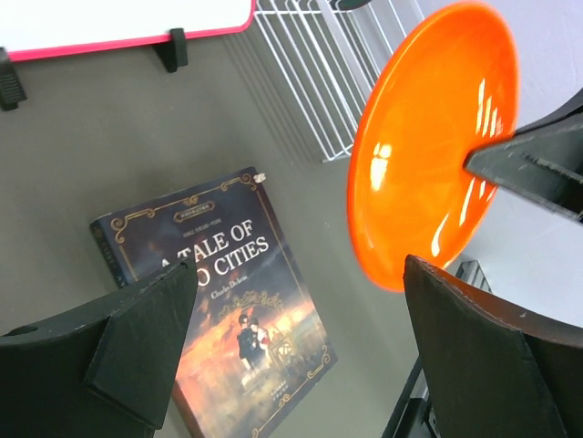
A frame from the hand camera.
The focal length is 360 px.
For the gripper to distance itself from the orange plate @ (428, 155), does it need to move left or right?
left
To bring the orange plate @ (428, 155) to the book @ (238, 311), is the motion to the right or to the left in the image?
left
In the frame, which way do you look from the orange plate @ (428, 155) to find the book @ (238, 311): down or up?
down
